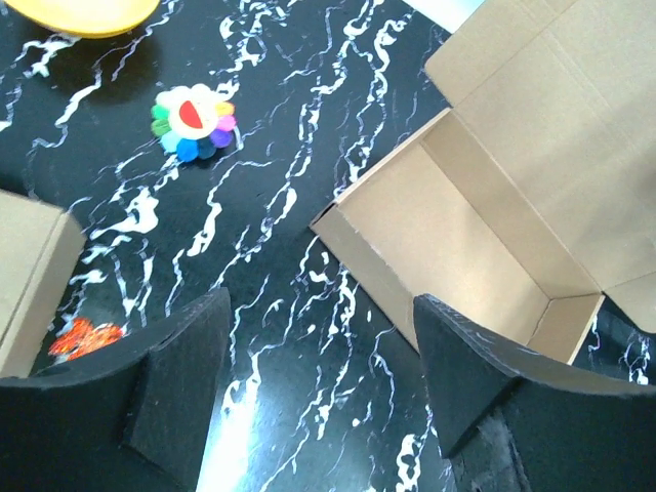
### how far do the fingers have to go forward to get to the box at [510, 210]
Answer in m.
around 0.233 m

### L/R offset to the cardboard at [42, 240] from the tips in m?
left: 0.176 m

### In order to align with the box at [510, 210], should the arm translate left or right?
right

### What is the forward (approach-axis) distance from the jaw tips to the cardboard at [42, 240] in m?
around 0.080 m

